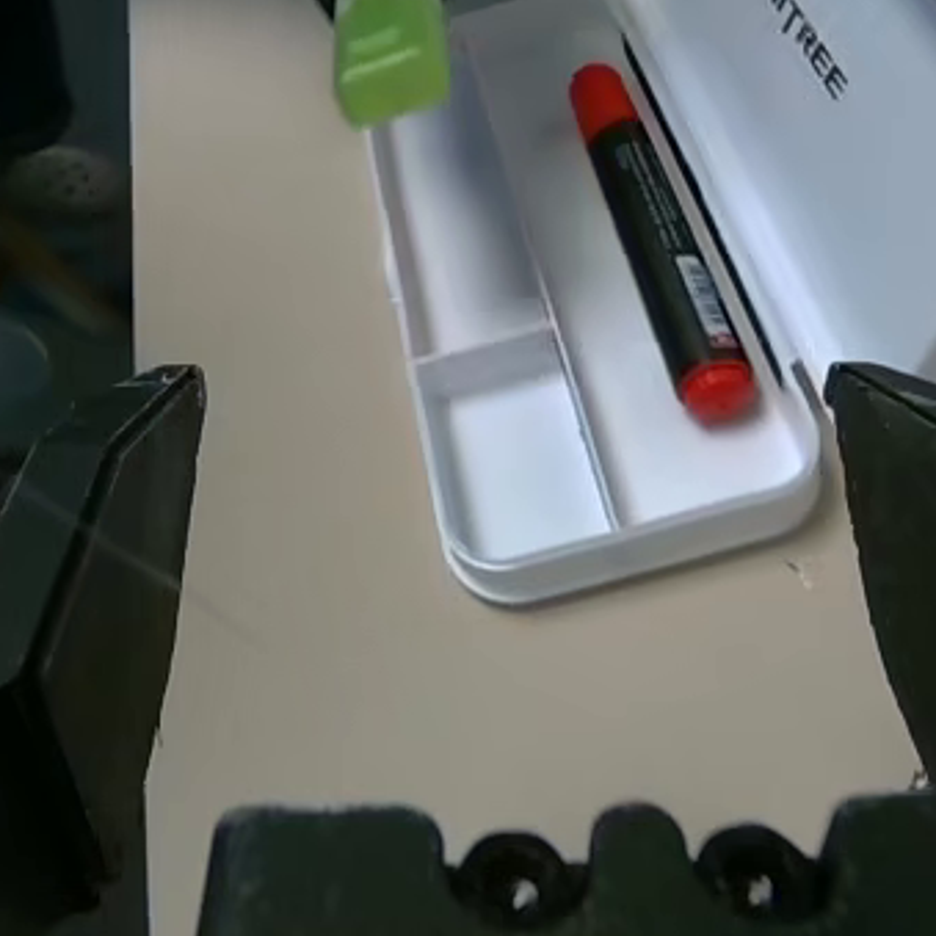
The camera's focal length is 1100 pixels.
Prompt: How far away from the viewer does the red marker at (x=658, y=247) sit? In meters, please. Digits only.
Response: 0.27

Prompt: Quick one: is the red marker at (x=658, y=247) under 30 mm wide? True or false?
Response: true

